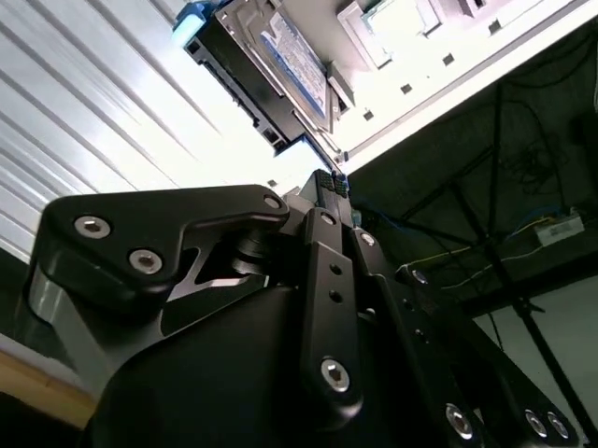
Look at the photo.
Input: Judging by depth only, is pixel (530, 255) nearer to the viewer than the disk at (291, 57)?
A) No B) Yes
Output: A
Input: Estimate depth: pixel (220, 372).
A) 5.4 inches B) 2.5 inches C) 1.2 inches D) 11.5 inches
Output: B
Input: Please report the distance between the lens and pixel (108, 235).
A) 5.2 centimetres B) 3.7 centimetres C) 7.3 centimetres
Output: C
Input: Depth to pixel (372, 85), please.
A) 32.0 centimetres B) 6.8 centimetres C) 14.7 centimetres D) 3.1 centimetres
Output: A
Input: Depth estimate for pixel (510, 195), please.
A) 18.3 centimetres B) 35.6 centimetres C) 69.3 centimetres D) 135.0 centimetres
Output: D
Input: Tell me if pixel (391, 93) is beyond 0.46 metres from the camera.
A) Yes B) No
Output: B
